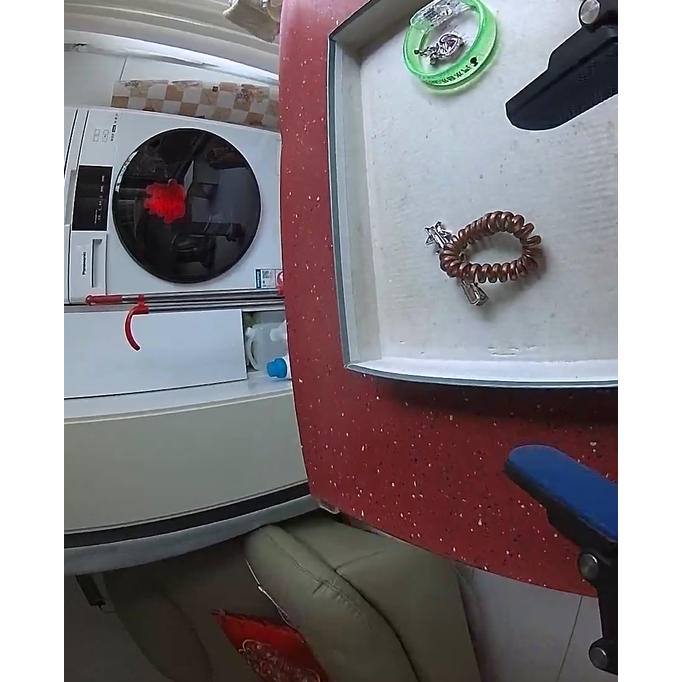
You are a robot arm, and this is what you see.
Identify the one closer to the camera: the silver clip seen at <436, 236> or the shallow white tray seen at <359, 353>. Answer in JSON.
{"answer": "silver clip"}

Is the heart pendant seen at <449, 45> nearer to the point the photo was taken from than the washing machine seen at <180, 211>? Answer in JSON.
{"answer": true}

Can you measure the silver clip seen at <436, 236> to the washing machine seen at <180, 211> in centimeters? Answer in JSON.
{"answer_cm": 103.5}

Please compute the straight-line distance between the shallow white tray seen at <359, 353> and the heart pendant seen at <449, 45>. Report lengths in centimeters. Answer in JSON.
{"answer_cm": 23.5}

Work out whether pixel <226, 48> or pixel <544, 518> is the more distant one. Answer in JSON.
{"answer": "pixel <226, 48>"}

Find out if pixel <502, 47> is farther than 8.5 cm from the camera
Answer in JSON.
{"answer": true}

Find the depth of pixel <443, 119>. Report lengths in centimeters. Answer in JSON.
{"answer_cm": 21.6}

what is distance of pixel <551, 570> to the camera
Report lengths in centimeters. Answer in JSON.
{"answer_cm": 19.6}

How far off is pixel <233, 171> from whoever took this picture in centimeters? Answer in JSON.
{"answer_cm": 113.4}

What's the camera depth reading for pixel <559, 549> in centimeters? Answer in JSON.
{"answer_cm": 19.2}

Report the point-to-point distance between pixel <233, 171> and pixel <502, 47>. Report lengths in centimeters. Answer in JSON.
{"answer_cm": 113.2}

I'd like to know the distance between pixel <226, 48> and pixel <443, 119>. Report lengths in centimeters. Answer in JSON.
{"answer_cm": 115.7}

